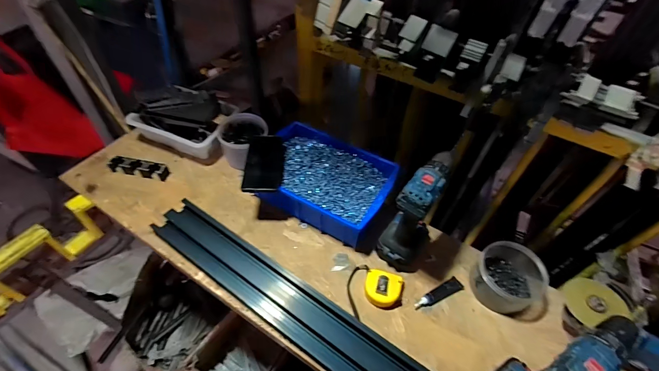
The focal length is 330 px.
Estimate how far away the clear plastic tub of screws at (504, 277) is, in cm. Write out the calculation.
Opposite edges: (469, 277), (549, 277)
Actual size ≈ 14.9 cm
Size in the image = 549 − 469 = 80 px
Depth = focal length × actual size / size in the image = 330 × 14.9 / 80 = 61.5 cm
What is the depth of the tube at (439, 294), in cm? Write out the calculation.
Opposite edges: (414, 305), (460, 282)
Actual size ≈ 9.8 cm
Size in the image = √((460 − 414)² + (305 − 282)²) = 51 px
Depth = focal length × actual size / size in the image = 330 × 9.8 / 51 = 63.4 cm
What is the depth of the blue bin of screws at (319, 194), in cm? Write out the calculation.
Opposite edges: (277, 135), (395, 186)
Actual size ≈ 29.1 cm
Size in the image = √((395 − 277)² + (186 − 135)²) = 129 px
Depth = focal length × actual size / size in the image = 330 × 29.1 / 129 = 74.4 cm
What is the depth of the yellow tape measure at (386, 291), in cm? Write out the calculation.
Opposite edges: (364, 287), (403, 287)
Actual size ≈ 7.5 cm
Size in the image = 403 − 364 = 39 px
Depth = focal length × actual size / size in the image = 330 × 7.5 / 39 = 63.5 cm
